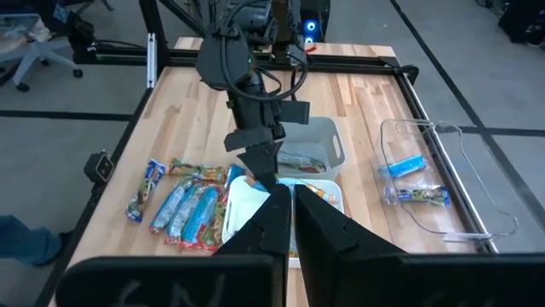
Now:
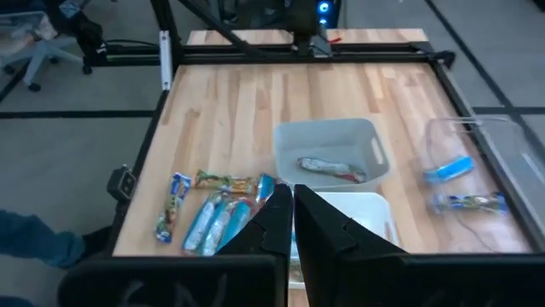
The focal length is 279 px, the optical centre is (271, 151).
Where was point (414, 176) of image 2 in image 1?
[372, 173]
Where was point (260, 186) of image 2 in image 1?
[228, 174]
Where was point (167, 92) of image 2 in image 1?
[151, 90]
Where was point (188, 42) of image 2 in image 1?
[175, 46]
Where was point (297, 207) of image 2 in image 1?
on the gripper
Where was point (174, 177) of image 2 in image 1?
[150, 164]
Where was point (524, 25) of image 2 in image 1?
[496, 53]
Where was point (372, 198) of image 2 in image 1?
[328, 185]
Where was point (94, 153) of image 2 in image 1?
[79, 153]
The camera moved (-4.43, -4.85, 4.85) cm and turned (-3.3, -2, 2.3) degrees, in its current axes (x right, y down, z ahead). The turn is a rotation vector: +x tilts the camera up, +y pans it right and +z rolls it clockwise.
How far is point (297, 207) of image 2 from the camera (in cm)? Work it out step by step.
In image 1: it moves with the camera, so can't triangulate
Depth by eye ≈ 8.9 cm
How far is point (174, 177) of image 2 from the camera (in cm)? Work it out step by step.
In image 1: (150, 164)
Lens distortion: small
With the camera's turn undone = (150, 164) rotated by (3.3, 2, -2.3) degrees = (162, 152)
Disparity in y = 152 − 177 = -25 px
Pixels from centre = 152 − 151 = 1 px
Depth = (focal length × move down − pixels from centre × move ahead) / disparity = (279 × (-4.85) − 1 × 4.85) / (-25) = (-1353.15 − 4.85) / (-25) = -1358 / (-25) = 54.3 cm
